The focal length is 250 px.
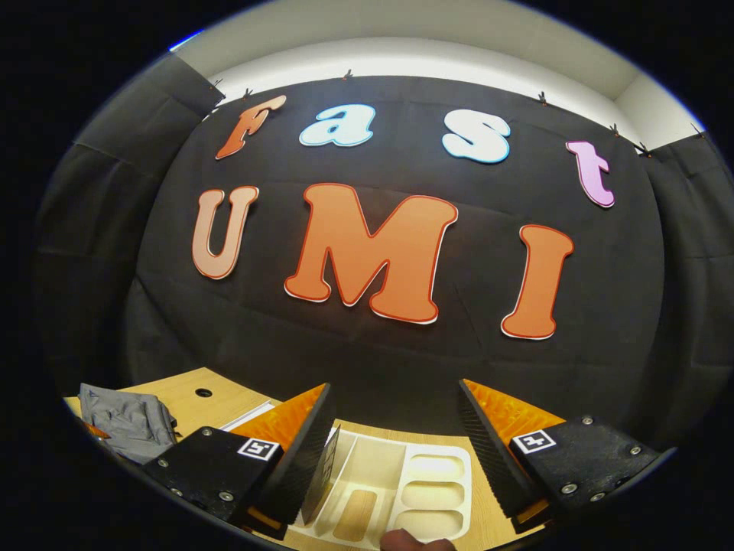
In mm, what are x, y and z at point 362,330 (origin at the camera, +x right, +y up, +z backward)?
(-10, -140, -535)

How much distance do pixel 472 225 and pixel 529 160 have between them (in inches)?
11.84

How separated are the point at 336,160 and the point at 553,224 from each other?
575 millimetres

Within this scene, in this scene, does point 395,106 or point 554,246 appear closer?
point 554,246

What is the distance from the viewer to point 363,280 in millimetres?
530

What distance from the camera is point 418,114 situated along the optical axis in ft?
1.790

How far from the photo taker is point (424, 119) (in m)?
0.540

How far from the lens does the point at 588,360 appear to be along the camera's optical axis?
40.8 centimetres

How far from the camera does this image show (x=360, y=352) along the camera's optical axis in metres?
0.539

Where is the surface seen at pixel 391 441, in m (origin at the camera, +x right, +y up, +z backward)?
(0.031, -0.282, -0.287)

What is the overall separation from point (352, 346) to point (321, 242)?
0.278 meters

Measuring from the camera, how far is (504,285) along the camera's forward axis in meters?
0.469

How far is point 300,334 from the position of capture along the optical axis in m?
0.573

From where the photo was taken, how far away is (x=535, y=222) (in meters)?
0.463

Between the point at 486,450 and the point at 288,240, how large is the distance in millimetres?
593

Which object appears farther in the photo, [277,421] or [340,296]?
[340,296]

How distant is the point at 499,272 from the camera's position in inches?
18.60

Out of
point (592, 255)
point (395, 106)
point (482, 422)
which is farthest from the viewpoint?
point (395, 106)

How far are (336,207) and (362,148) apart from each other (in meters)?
0.199

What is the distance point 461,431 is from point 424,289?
45.4cm

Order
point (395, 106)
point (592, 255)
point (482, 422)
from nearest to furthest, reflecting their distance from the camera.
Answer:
point (482, 422) → point (592, 255) → point (395, 106)

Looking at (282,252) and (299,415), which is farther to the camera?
(282,252)

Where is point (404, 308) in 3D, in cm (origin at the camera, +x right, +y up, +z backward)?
(8.0, -7.8, -51.1)
